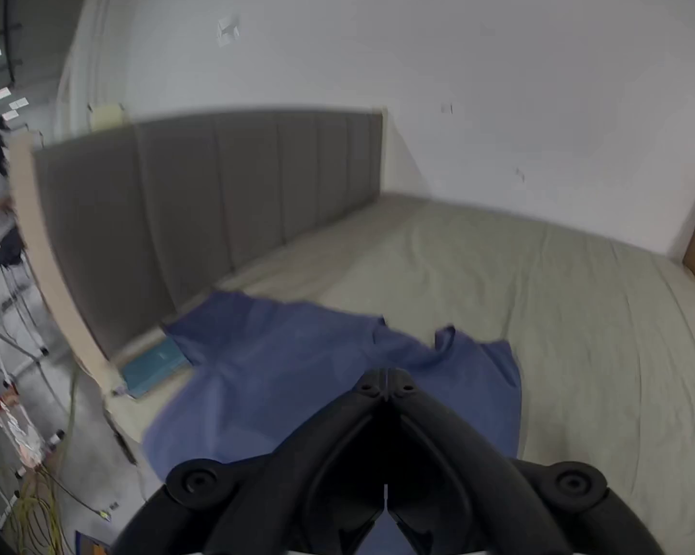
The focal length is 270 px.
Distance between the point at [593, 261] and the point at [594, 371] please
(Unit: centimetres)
~49.7 cm.
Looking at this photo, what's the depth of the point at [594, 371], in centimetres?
~29.6 cm.
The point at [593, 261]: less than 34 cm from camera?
No.
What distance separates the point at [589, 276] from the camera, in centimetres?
~52.4 cm.
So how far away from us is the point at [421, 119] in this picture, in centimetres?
~96.3 cm.
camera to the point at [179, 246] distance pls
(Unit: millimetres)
~436 mm.
